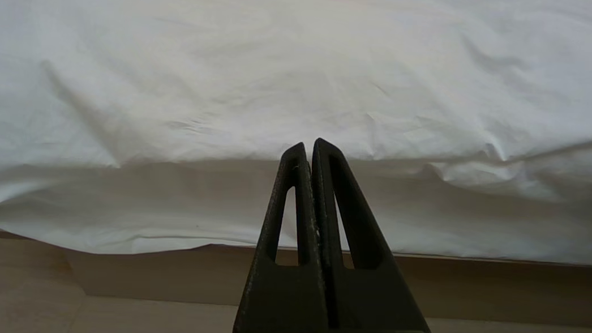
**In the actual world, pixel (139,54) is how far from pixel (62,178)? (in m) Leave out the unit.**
0.171

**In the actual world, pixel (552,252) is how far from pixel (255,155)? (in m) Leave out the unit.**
0.459

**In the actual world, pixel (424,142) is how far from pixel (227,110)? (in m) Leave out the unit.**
0.209

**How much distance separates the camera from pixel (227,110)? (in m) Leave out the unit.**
0.391

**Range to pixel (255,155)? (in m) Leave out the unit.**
0.383

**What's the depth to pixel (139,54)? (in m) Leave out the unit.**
0.393

